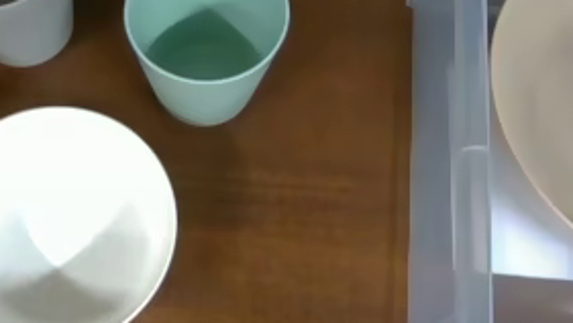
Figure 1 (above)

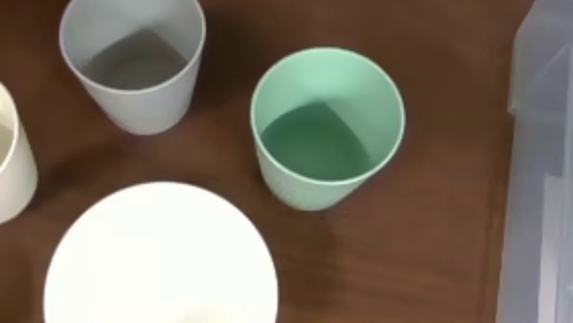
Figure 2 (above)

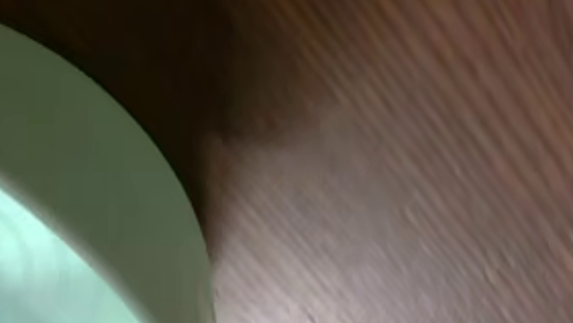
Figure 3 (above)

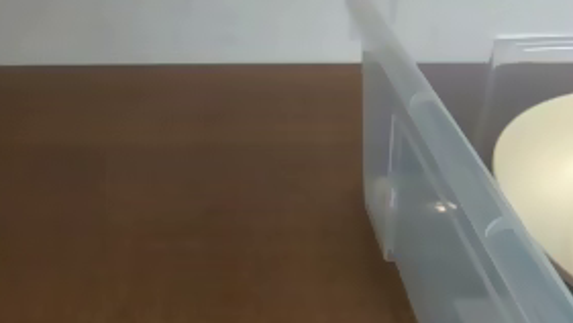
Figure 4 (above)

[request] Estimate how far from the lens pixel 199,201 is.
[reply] In camera coordinates, pixel 199,201 has a depth of 43.5 centimetres.
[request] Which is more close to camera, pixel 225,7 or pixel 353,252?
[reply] From the camera's viewpoint, the closer of pixel 225,7 and pixel 353,252 is pixel 353,252.
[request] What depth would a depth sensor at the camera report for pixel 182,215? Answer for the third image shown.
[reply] The z-distance from the camera to pixel 182,215 is 10.6 centimetres.
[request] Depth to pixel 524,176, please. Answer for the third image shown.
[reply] Measured from the camera, pixel 524,176 is 11.0 centimetres away.
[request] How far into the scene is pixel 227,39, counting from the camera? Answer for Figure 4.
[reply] From where the picture was taken, pixel 227,39 is about 61.2 centimetres away.
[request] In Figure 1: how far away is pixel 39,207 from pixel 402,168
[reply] Pixel 402,168 and pixel 39,207 are 20.6 centimetres apart.
